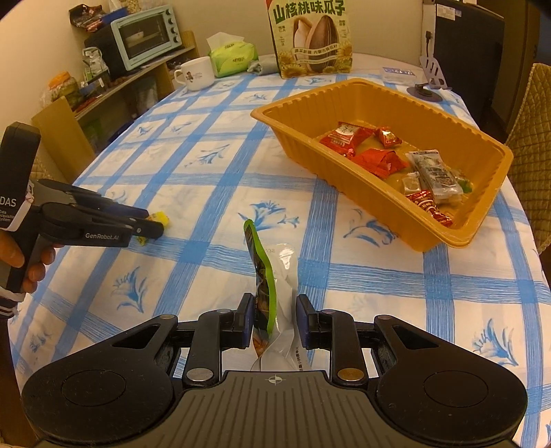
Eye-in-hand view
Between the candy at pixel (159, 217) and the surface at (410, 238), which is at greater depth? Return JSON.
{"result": "candy at pixel (159, 217)"}
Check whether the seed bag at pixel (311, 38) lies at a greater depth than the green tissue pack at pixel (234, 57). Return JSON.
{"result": false}
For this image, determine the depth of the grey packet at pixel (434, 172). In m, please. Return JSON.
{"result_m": 0.247}
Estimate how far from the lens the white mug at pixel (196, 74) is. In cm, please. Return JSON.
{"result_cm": 55.2}
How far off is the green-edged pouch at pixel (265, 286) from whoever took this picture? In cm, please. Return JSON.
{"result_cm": 13.1}
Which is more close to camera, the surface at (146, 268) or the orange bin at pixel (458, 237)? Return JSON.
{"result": "orange bin at pixel (458, 237)"}
